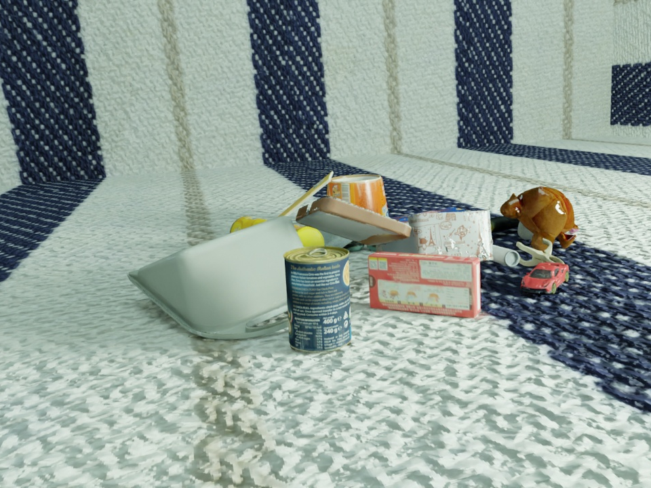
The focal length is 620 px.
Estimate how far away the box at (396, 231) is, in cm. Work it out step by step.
Edge pixels: (299, 209), (491, 253)
Real span ≈ 29.6 cm
Span in pixels = √((491 - 299)² + (253 - 209)²) = 197 px
Distance from the camera = focal length × real span / span in pixels = 620 × 29.6 / 197 = 93.2 cm
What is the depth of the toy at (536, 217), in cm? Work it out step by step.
Edge pixels: (500, 212), (573, 212)
Real span ≈ 13.6 cm
Span in pixels = 573 - 500 = 73 px
Distance from the camera = focal length × real span / span in pixels = 620 × 13.6 / 73 = 115.5 cm
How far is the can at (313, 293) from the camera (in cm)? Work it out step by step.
Edge pixels: (315, 247), (321, 351)
Real span ≈ 12.3 cm
Span in pixels = √((321 - 315)² + (351 - 247)²) = 104 px
Distance from the camera = focal length × real span / span in pixels = 620 × 12.3 / 104 = 73.3 cm
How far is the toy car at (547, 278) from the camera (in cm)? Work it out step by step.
Edge pixels: (522, 278), (568, 278)
Real span ≈ 6.7 cm
Span in pixels = 568 - 522 = 46 px
Distance from the camera = focal length × real span / span in pixels = 620 × 6.7 / 46 = 90.3 cm
